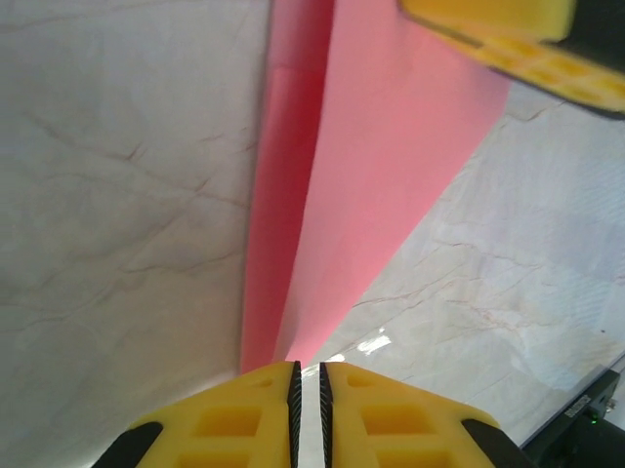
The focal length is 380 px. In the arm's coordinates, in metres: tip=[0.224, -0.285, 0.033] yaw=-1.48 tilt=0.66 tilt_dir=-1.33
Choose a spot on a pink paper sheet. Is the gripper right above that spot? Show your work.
Pink paper sheet: at (372, 127)
Spot straight below the gripper: (276, 350)
Offset right in the picture ≈ 0.031 m
Offset up in the picture ≈ 0.056 m
Picture right, in the arm's axes = (cos(yaw), sin(yaw)) = (cos(-1.48), sin(-1.48)) = (0.091, -0.996)
Picture up, in the arm's axes = (-sin(yaw), cos(yaw)) = (0.996, 0.091)
Move = offset right × picture right + offset up × picture up = 0.031 × (0.091, -0.996) + 0.056 × (0.996, 0.091) = (0.059, -0.026) m
Target = tip + move = (0.224, -0.285) + (0.059, -0.026) = (0.283, -0.311) m
Length of the move = √(0.059² + (-0.026)²) = 0.064 m
Lined up (within 0.02 m)? 0.064 ≥ 0.02, so no
